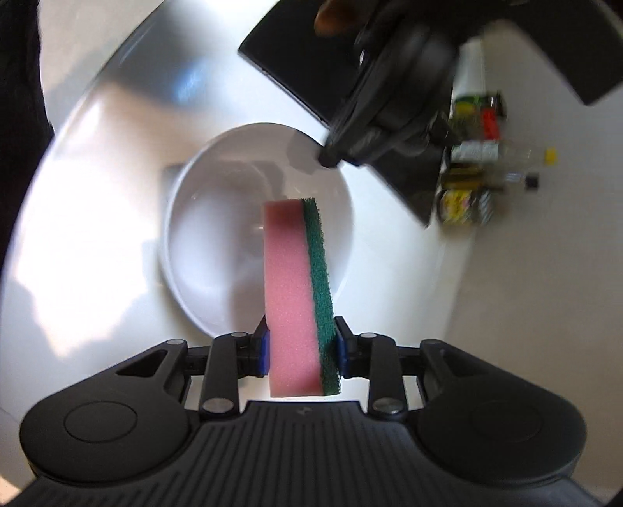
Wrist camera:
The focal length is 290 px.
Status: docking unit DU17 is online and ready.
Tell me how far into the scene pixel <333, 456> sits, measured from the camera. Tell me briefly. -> Roughly 42 mm.
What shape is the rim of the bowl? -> Round
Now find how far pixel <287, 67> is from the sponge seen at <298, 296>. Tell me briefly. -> Around 279 mm, point to point.
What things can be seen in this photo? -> Sponge, bowl, table, bottles, black grippers
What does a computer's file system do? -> It organizes how files are stored and found on a drive.
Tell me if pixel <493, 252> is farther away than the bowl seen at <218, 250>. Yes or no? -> Yes
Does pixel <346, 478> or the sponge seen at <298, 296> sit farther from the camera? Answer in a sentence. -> The sponge seen at <298, 296> is further.
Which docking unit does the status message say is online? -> DU17
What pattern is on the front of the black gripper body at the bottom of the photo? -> Parallel ridges
